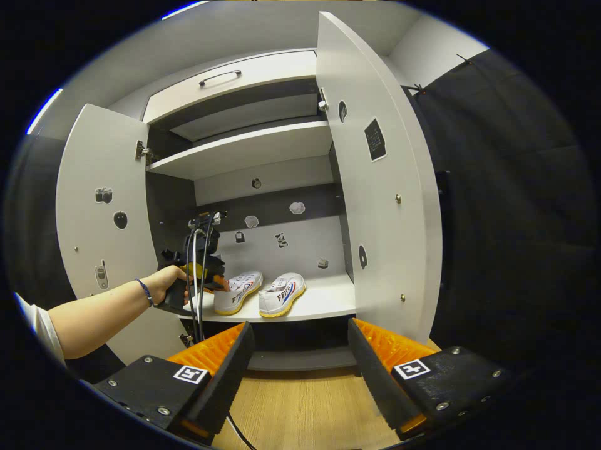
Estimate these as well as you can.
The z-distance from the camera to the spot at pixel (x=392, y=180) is 0.16 m.
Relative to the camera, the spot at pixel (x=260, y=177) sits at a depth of 0.66 m.
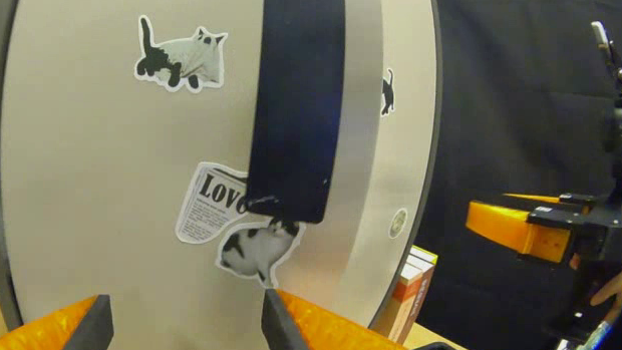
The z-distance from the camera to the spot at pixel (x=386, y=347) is 0.10 m.
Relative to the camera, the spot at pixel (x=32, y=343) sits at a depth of 0.07 m.
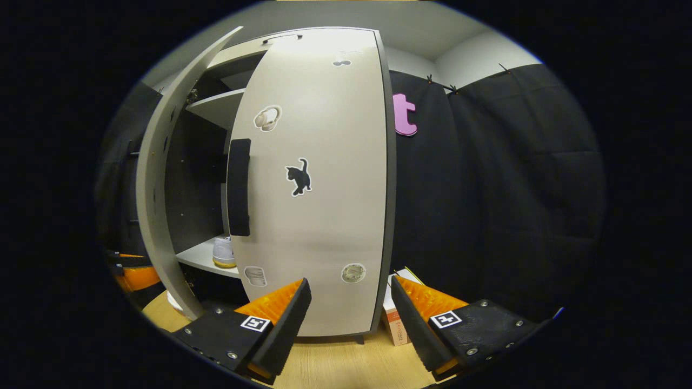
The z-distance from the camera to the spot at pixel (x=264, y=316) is 0.07 m.
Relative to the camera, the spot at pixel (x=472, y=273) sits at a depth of 0.68 m.
